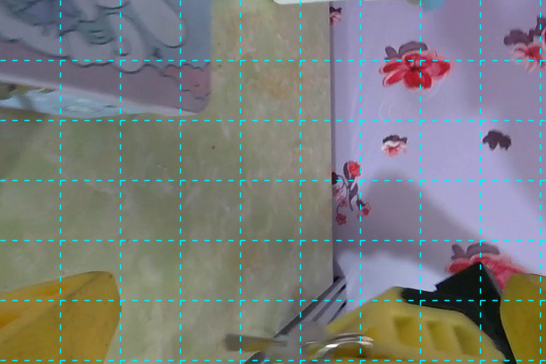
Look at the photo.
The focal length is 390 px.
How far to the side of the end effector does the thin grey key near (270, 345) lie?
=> left by 11 mm
